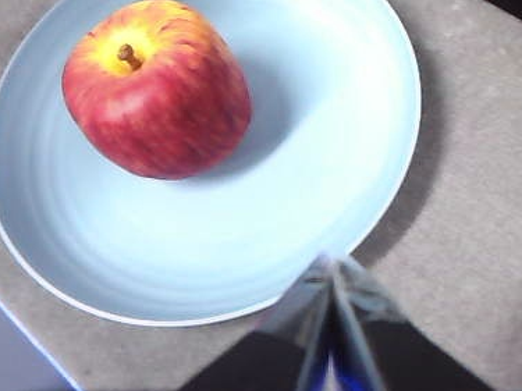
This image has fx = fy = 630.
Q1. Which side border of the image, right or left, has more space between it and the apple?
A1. Right.

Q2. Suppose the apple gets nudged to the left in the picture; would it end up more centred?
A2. No.

